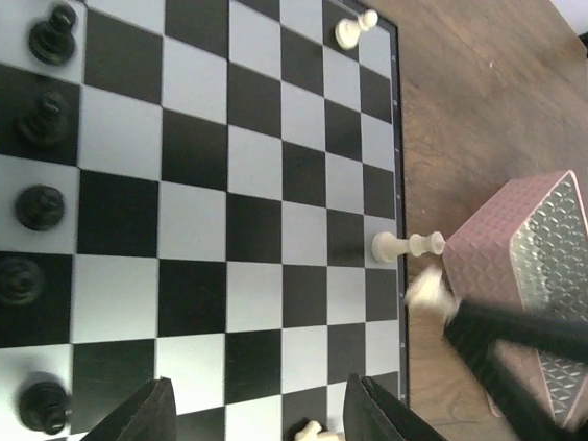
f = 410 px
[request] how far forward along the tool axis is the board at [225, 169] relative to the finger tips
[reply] 114mm
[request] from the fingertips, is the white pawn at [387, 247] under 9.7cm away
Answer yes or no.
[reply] no
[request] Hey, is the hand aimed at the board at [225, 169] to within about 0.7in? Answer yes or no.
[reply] no
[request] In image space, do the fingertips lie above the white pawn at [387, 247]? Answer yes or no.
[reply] no
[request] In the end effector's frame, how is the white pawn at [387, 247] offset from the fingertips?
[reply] right 75mm, down 27mm, forward 149mm
